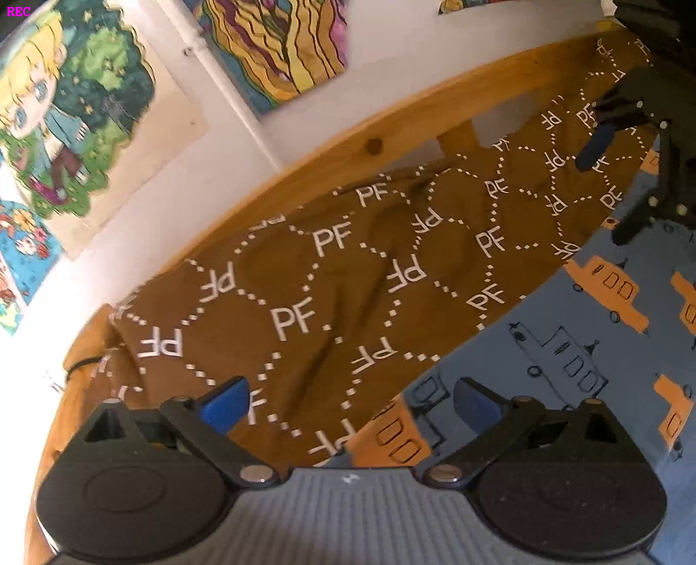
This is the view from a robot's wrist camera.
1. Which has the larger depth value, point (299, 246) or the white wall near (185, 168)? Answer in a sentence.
The white wall near (185, 168) sits farther back.
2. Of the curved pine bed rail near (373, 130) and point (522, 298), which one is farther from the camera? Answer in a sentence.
The curved pine bed rail near (373, 130) is farther.
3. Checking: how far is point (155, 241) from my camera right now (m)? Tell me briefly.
Somewhere near 0.374 meters.
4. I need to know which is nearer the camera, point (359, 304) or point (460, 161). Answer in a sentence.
Pretty sure it's point (359, 304).
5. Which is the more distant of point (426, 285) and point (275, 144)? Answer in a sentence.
Point (275, 144) is further away.
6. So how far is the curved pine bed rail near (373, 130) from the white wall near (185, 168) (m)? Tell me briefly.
0.238 meters
